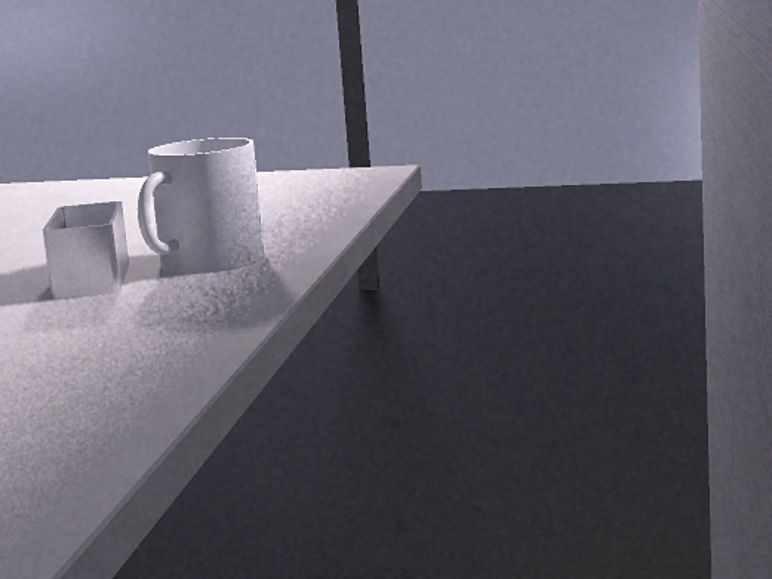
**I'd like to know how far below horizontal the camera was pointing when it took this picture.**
15°

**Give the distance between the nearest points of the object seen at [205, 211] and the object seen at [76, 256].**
19 millimetres

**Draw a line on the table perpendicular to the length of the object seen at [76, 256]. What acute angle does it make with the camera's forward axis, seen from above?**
83°

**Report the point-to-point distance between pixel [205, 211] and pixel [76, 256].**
111 millimetres

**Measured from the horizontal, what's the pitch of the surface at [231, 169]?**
90°

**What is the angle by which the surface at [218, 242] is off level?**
90°

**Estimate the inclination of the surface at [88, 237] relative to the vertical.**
0°

